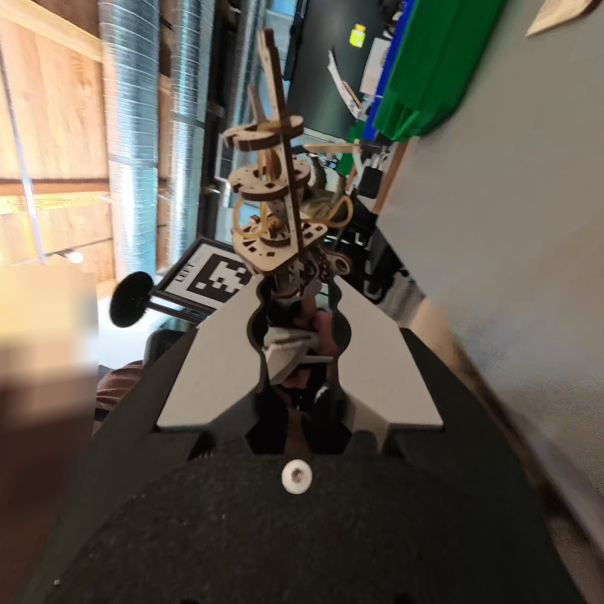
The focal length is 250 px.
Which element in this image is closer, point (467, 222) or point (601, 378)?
point (601, 378)

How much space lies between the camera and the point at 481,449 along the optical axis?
0.058m

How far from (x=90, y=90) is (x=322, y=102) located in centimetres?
254.8

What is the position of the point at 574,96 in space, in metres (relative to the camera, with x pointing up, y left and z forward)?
(0.126, -0.167, 0.155)

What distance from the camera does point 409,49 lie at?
33.4 cm

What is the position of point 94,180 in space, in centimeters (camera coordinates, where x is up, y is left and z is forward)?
(137.4, 235.0, 287.1)

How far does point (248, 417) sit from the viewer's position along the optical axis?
7.1 cm

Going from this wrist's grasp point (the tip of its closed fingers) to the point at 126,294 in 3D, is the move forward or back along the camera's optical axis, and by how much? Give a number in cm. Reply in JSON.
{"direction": "forward", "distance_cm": 149.8}

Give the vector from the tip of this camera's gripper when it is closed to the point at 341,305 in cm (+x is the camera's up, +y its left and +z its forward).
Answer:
(-1.7, -1.7, -4.7)

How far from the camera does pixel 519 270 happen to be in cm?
15.4

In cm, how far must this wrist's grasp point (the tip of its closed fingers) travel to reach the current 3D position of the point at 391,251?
111.7

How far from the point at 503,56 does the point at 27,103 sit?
3.399 meters

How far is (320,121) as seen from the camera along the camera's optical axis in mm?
3390

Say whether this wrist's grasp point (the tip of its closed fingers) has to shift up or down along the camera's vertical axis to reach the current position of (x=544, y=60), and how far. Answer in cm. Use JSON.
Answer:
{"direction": "up", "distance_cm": 17.4}

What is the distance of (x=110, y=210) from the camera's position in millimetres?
3151

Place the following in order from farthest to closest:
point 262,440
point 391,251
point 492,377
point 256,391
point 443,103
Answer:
point 391,251 > point 443,103 > point 262,440 > point 492,377 > point 256,391

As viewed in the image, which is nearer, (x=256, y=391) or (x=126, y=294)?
(x=256, y=391)

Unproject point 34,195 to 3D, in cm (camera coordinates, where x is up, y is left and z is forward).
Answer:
(89.1, 224.3, 212.2)

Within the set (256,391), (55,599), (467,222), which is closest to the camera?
(55,599)

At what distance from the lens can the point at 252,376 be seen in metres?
0.075

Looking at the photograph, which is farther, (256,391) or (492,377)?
(492,377)

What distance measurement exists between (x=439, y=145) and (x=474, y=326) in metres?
0.346

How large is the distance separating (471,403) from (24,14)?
3235 millimetres

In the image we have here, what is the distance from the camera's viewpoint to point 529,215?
161 mm

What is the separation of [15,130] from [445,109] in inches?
108.44

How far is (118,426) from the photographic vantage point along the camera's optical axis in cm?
6.2

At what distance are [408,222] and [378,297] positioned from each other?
0.974m
